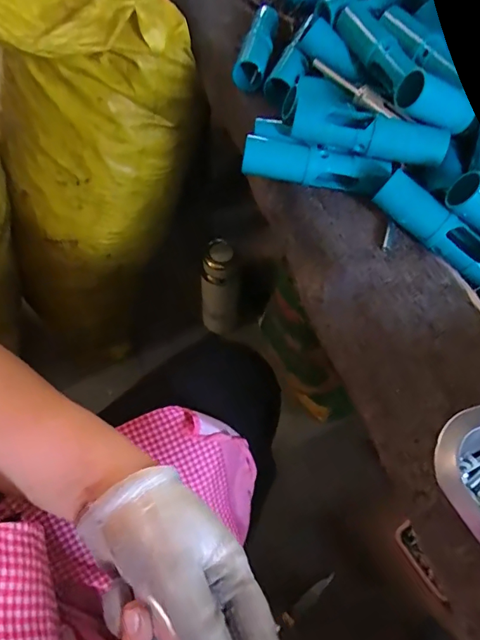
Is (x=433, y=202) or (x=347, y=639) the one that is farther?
(x=347, y=639)

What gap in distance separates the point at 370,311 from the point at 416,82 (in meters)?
0.17

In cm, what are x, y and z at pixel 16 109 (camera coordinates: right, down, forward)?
(-33.6, -31.6, 68.0)

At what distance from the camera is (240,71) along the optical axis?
1.406 feet

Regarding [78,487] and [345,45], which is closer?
[78,487]

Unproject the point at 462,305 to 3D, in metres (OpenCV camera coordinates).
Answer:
(0.159, -0.010, 0.326)

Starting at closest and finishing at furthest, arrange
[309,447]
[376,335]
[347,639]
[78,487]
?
1. [78,487]
2. [376,335]
3. [347,639]
4. [309,447]

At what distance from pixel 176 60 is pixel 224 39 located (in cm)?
8.4

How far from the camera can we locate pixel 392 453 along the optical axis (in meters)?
0.31

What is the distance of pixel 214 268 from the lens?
2.706 ft

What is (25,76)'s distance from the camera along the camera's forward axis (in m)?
0.57

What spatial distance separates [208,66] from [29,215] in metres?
0.38

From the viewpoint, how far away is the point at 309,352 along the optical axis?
2.287 feet

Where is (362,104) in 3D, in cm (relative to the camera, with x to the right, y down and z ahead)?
(10.6, -18.8, 39.7)

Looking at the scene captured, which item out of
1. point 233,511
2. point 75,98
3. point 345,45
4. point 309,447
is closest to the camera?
point 345,45

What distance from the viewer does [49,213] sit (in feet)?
2.36

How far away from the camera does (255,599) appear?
0.23 meters

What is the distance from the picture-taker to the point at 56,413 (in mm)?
268

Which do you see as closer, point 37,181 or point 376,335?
point 376,335

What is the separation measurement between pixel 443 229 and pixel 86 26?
408 millimetres

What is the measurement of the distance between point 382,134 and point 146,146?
1.153 feet

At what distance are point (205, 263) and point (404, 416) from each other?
58.7cm

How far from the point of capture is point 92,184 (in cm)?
63.4
